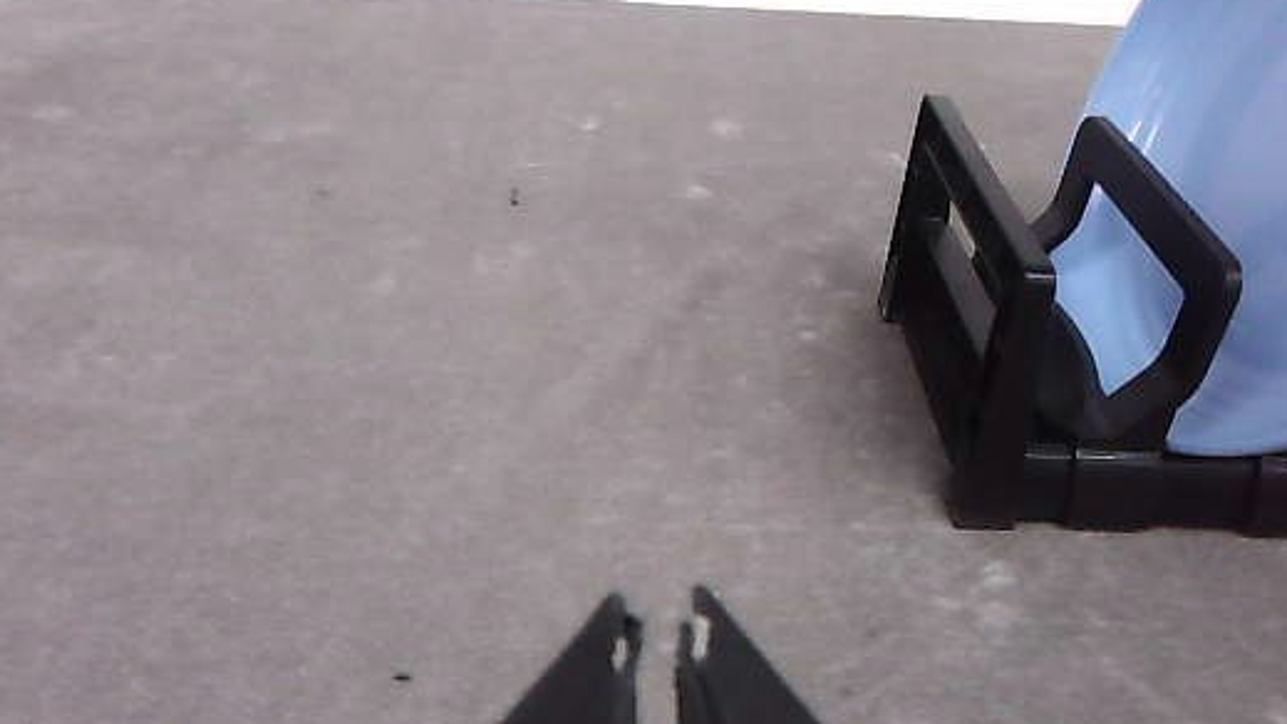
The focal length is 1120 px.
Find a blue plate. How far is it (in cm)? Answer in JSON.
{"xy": [1263, 68], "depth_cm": 36.0}
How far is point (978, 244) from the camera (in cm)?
30.7
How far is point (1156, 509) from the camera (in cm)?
30.9
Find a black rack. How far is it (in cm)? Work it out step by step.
Location: (1042, 447)
Edges: (1147, 526), (1156, 172)
Apparent size = √((1156 − 1147)² + (526 − 172)²) = 354 px
True size ≈ 9.9 cm
Distance from the camera = focal length × true size ÷ apparent size = 1120 × 9.9 ÷ 354 = 31.3 cm
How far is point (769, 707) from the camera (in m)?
0.097
